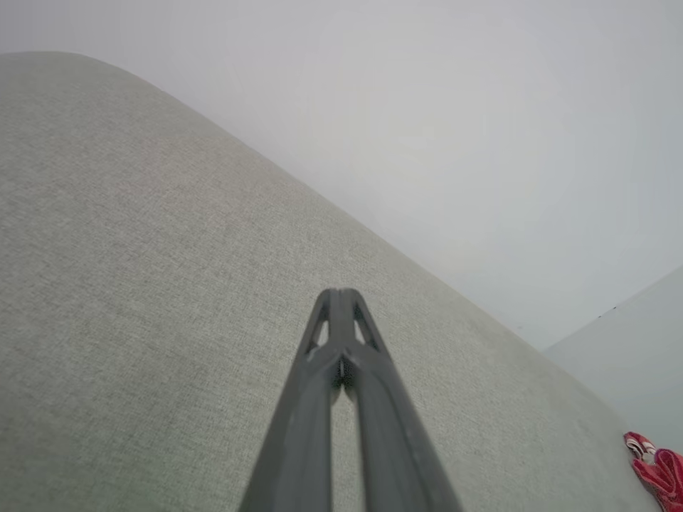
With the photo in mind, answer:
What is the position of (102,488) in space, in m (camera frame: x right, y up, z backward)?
(-0.099, -0.096, -0.141)

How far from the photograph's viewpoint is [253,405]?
19.7cm

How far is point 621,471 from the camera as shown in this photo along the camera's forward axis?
0.423 meters

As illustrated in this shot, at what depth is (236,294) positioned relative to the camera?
24.0cm

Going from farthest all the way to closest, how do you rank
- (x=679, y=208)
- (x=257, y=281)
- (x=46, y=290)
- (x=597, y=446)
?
1. (x=679, y=208)
2. (x=597, y=446)
3. (x=257, y=281)
4. (x=46, y=290)

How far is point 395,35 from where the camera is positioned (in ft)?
1.625

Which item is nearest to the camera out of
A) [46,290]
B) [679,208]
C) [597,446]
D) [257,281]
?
[46,290]

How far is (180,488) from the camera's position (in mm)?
157

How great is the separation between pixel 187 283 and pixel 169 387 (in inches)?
2.72

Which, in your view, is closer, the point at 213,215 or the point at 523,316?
the point at 213,215

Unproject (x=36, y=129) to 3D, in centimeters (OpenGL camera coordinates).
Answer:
(-22.7, 9.4, -24.8)

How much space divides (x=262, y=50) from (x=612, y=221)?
2.287 ft

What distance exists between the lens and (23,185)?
0.206 meters

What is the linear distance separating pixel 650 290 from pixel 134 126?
996 mm

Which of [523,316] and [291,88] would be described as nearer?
[291,88]

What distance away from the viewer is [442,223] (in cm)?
66.7

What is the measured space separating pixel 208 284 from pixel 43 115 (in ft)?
0.645

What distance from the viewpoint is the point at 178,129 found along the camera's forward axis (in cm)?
36.5

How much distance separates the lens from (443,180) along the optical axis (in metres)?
0.619

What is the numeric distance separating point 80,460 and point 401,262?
0.366m

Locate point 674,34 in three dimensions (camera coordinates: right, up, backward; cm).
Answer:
(47.3, 31.4, -46.2)

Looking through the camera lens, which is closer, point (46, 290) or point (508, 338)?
point (46, 290)

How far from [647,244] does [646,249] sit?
0.047 feet
